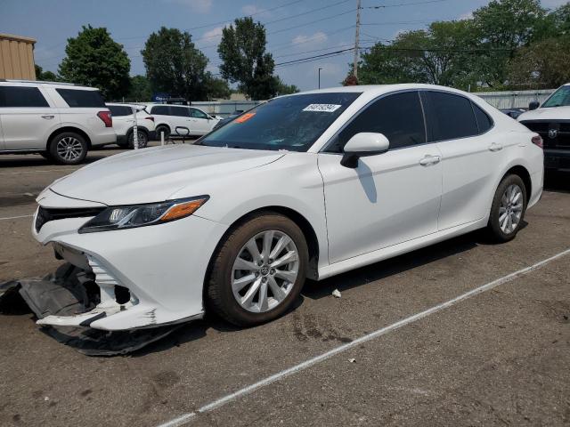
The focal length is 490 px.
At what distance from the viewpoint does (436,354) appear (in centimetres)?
281

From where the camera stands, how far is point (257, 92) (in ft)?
182

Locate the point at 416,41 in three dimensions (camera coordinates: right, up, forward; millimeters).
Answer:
(18947, 24856, 70312)

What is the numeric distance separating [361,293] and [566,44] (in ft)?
149

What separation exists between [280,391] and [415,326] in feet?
3.73

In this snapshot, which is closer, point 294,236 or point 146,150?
point 294,236

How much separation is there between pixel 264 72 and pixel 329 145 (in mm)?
54283

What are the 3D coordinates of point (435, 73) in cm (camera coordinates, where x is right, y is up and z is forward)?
(2176, 2034, 7069)

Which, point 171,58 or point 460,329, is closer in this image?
point 460,329

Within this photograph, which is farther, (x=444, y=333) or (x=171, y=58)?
(x=171, y=58)

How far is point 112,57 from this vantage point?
53938 millimetres

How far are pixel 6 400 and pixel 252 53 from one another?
57094 mm

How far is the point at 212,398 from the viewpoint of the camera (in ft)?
7.87

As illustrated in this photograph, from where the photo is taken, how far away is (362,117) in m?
3.70

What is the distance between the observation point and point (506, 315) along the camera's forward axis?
11.0 feet

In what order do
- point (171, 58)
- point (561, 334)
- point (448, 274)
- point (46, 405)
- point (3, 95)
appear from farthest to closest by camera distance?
point (171, 58), point (3, 95), point (448, 274), point (561, 334), point (46, 405)

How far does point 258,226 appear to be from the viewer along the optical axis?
2990 millimetres

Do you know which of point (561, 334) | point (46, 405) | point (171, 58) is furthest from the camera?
point (171, 58)

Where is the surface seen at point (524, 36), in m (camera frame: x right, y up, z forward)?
(32.28, 23.87, 65.81)

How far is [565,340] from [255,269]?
6.38 feet

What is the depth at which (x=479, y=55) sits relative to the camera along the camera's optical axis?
67812 millimetres

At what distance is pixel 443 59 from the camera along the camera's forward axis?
6975 cm

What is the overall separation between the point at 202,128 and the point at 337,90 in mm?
18716
